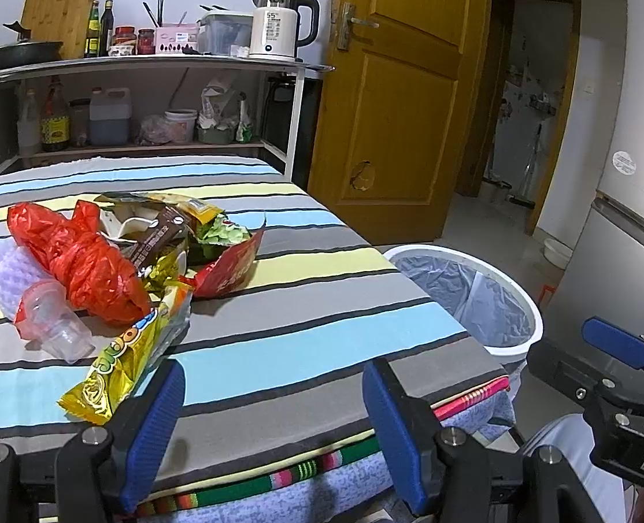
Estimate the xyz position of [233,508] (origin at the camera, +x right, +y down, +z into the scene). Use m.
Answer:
(-0.037, 0.114, 0.132)

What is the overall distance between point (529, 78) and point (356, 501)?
3.750 m

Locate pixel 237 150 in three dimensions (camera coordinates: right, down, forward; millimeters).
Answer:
(-333, -452, 1359)

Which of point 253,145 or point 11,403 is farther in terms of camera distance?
point 253,145

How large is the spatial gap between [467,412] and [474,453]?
6.54 inches

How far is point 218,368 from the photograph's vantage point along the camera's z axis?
20.3cm

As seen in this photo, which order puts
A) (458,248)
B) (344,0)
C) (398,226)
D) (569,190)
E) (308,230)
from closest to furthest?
(308,230) < (344,0) < (398,226) < (458,248) < (569,190)

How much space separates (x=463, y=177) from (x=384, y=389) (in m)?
3.004

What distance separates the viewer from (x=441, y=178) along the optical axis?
160.7cm

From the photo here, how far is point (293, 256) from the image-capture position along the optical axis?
1.136 ft

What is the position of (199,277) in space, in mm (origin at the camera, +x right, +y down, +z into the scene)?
(-81, 11, 226)

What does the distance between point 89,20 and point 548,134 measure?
3.866m

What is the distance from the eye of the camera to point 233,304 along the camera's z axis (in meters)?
0.262

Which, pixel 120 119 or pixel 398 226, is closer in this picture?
pixel 120 119

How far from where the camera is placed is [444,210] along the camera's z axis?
1.726 metres

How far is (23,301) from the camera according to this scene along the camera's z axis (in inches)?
6.05

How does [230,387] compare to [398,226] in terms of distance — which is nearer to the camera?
[230,387]

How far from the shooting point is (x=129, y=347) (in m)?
0.167

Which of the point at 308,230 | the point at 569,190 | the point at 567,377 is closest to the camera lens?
the point at 567,377

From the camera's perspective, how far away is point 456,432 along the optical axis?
78mm

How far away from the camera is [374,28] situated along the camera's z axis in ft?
3.531

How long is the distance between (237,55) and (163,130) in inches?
15.47

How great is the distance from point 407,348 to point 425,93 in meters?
1.360
